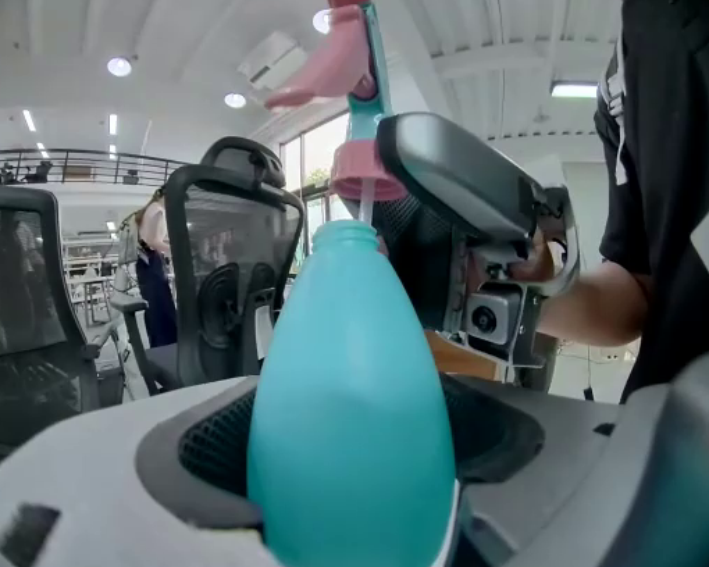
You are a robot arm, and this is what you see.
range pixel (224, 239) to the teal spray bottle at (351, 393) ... 0.577 m
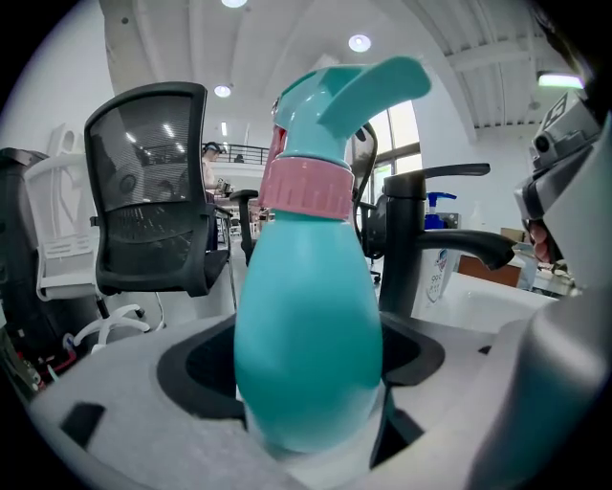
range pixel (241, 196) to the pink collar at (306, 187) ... 0.567 m
